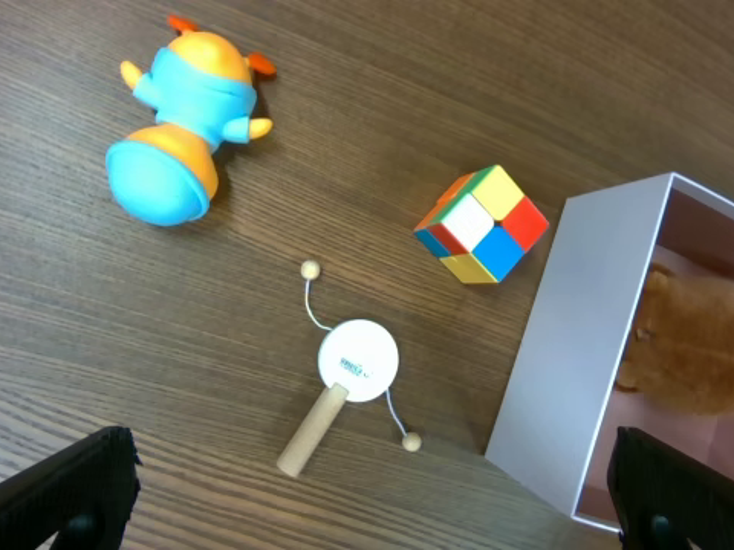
Between the spot at (705, 145) and the spot at (725, 501), the one that comes first in depth is the spot at (725, 501).
The range from the camera to the spot at (503, 32) is 13 in.
The spot at (48, 295) lies at roughly 11 in from the camera.
distance from the spot at (725, 501) to the spot at (454, 119) is roughly 12 in
Behind the spot at (155, 478), at a greater camera distance, sits the spot at (454, 119), by 2 in.
In this image, the depth of the spot at (120, 225) is roughly 11 in.
As the crow flies, the spot at (705, 145) to the spot at (155, 478) is 18 in.
The distance of the spot at (48, 295) from the spot at (503, 32) is about 13 in.
